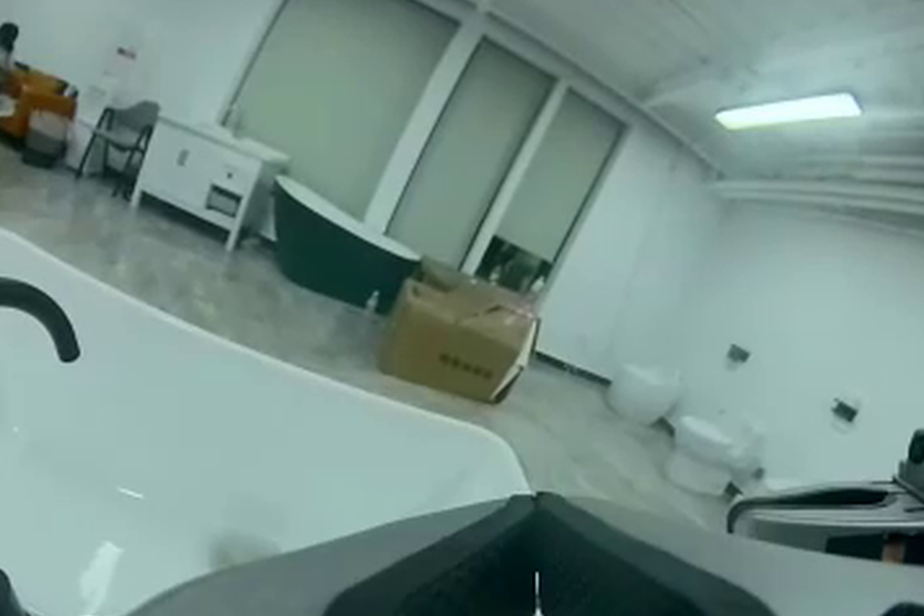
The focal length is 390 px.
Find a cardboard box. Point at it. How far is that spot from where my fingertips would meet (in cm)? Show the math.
Where the fingertips would meet: at (549, 481), depth ≈ 11.0 cm
Cardboard box: at (462, 337), depth ≈ 221.3 cm
Forward = object depth − fingertip depth = 221.3 − 11.0 = 210.3 cm
Right of the fingertips ≈ -35.6 cm
Down from the fingertips ≈ 15.0 cm
Distance = √(forward² + right² + down²) = √(210.3² + (-35.6)² + 15.0²) = 213.8 cm
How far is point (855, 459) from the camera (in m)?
2.091
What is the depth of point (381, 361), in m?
2.192
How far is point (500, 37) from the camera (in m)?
3.213
